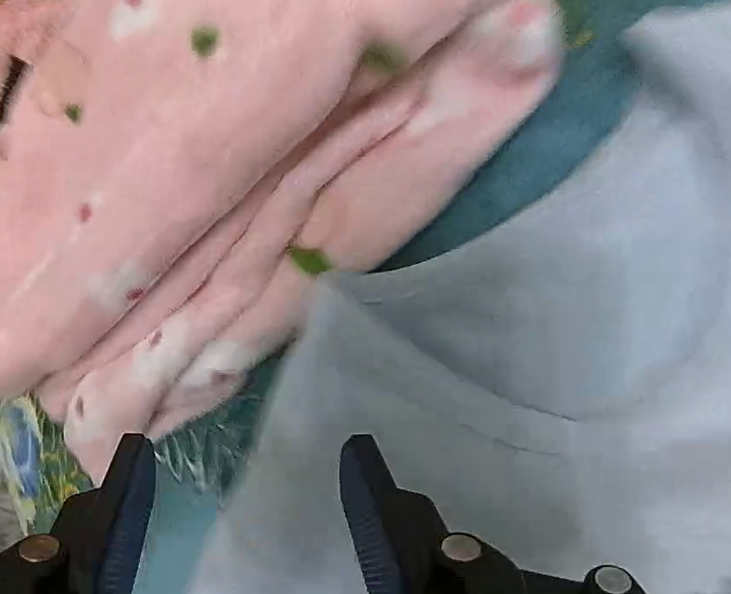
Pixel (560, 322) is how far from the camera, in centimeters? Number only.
16.2
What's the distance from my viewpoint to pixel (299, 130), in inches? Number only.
6.4
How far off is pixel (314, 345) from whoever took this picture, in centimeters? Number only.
17.8
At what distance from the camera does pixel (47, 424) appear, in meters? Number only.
0.296
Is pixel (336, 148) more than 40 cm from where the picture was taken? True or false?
False
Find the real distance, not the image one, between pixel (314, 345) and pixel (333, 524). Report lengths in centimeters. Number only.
6.5
